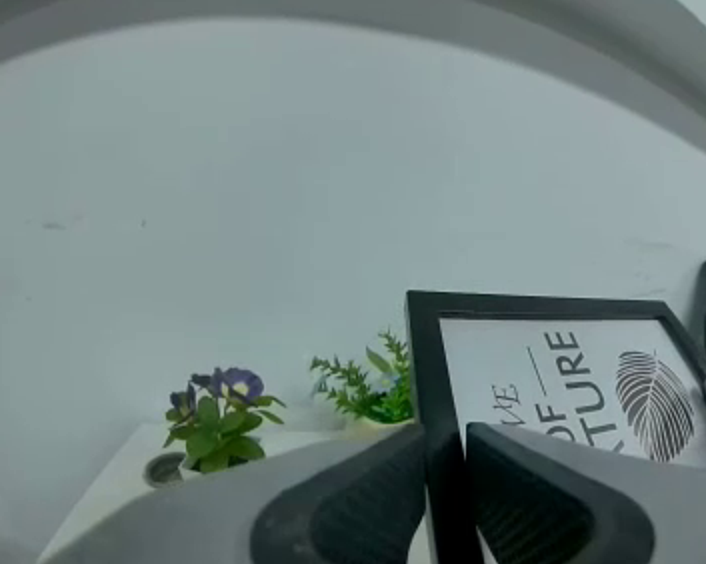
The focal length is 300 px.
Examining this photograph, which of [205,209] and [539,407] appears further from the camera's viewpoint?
[205,209]

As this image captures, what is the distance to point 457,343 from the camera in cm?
13.5

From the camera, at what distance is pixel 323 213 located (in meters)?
0.396

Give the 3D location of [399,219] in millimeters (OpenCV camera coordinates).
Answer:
(59, -85, 398)

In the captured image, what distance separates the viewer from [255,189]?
1.275ft

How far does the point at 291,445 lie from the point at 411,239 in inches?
12.92

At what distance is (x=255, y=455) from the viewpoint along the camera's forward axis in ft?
0.869

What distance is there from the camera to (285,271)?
1.338ft

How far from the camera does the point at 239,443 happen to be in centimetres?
26.6

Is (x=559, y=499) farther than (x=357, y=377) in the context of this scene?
No

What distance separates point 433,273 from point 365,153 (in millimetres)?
188

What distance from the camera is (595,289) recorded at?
426mm

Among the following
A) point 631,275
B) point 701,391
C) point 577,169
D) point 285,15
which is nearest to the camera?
point 701,391

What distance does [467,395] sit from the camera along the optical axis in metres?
0.121

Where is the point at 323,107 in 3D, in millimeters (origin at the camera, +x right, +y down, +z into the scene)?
(-48, -226, 371)

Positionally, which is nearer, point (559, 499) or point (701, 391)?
point (559, 499)

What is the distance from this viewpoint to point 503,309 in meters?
0.143

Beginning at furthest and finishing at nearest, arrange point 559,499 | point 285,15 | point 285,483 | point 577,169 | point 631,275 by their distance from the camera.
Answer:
point 631,275
point 577,169
point 285,15
point 285,483
point 559,499

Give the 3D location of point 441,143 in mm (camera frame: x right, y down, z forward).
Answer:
(113, -194, 381)

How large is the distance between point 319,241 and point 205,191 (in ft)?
0.535

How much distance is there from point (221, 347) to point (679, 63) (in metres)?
0.998

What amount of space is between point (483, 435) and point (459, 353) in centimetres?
4.9

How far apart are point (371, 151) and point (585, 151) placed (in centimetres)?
36.2
